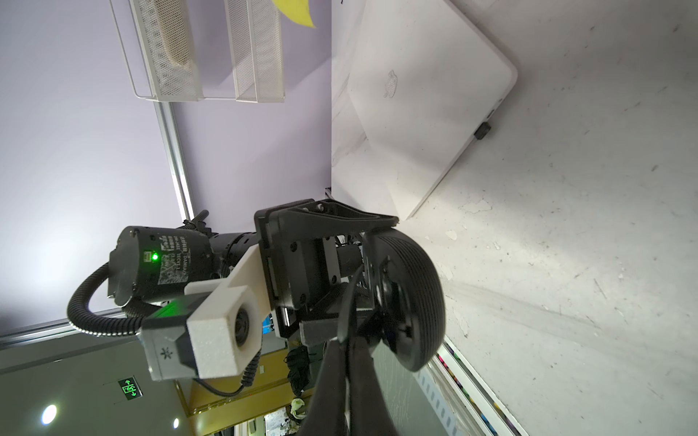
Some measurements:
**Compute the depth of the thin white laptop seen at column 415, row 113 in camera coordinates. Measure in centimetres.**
I'd say 30.9 cm.

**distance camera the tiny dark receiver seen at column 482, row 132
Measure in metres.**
The camera is 0.225 m from the tiny dark receiver seen at column 482, row 132.

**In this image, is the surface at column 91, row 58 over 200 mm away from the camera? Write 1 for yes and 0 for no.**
1

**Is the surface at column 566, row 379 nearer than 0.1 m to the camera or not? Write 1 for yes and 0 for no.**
0

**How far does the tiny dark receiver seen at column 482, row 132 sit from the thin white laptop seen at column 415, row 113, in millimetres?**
Around 104 mm.

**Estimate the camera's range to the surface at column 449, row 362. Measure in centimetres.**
The depth is 32.4 cm.

